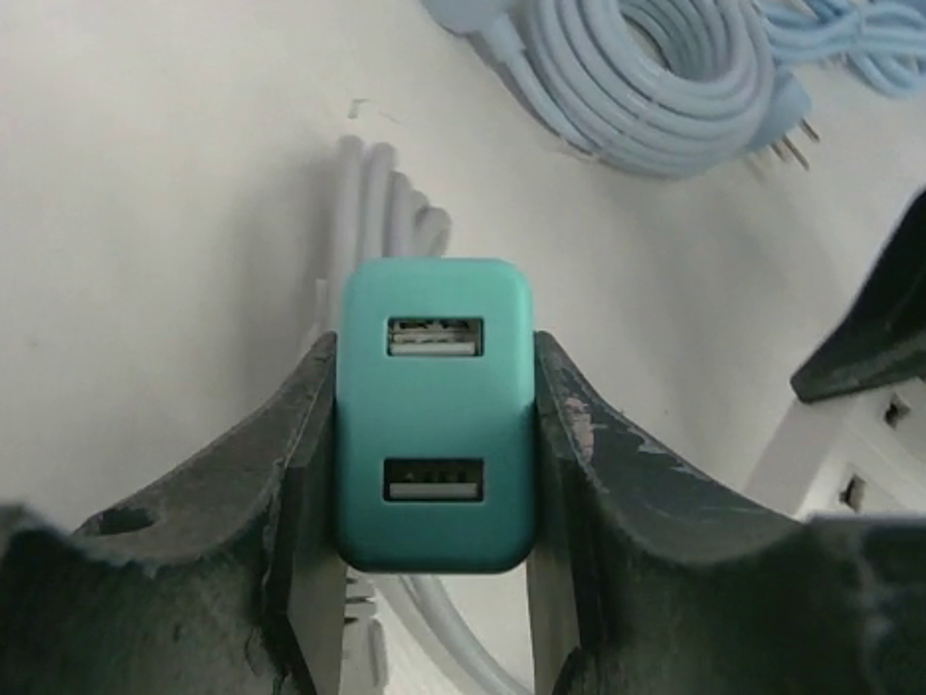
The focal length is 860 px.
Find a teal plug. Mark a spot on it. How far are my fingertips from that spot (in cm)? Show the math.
Where the fingertips would meet: at (439, 349), depth ≈ 14.9 cm
Teal plug: at (434, 393), depth ≈ 10.7 cm
Ahead = object depth − fingertip depth = 10.7 − 14.9 = -4.2 cm
Right of the fingertips ≈ 0.0 cm
Down from the fingertips ≈ 0.0 cm
Distance = √(ahead² + right² + down²) = √((-4.2)² + 0.0² + 0.0²) = 4.2 cm
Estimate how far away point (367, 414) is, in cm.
10.6
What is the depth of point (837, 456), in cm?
24.5
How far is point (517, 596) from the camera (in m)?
0.045
